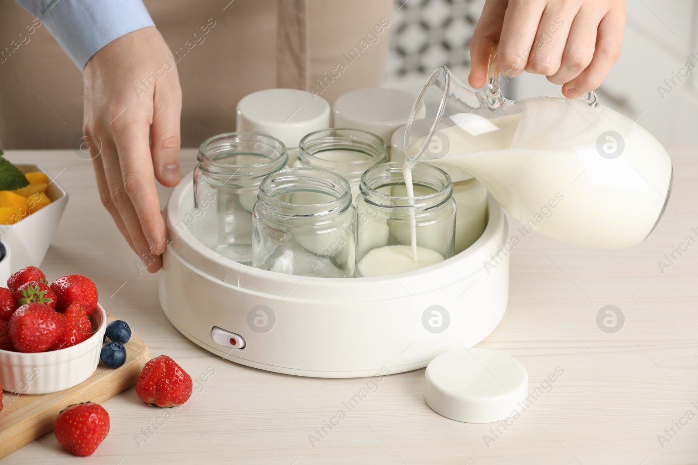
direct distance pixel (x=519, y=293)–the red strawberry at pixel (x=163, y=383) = 29.3cm
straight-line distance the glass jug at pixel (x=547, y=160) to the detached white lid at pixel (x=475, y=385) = 15.6cm
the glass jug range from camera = 66.9cm
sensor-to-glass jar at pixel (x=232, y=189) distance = 76.4cm
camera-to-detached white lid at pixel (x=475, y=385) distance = 65.7cm
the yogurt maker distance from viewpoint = 66.4cm
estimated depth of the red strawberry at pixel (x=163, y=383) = 64.8cm
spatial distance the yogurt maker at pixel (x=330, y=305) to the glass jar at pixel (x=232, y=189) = 14.9cm
